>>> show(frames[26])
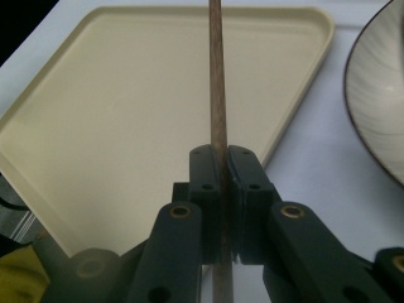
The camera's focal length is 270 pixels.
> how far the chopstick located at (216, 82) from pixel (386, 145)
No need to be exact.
9 centimeters
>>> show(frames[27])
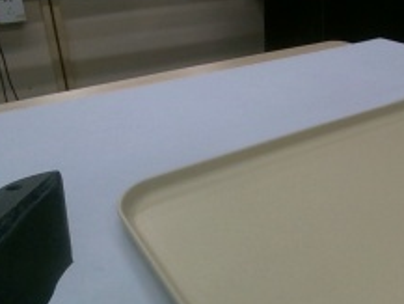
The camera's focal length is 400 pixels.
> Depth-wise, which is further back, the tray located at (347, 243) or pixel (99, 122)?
pixel (99, 122)
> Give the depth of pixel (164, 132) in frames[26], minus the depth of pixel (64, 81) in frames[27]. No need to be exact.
-127 centimeters
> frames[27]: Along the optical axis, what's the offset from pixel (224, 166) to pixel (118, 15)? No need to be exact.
119 centimeters
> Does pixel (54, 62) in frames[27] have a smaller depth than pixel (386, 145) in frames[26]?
no
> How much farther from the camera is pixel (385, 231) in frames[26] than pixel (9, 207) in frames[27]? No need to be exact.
7 centimeters
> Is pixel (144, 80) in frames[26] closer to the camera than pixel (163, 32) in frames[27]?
yes
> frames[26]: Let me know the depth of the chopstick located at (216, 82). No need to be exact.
12 centimeters
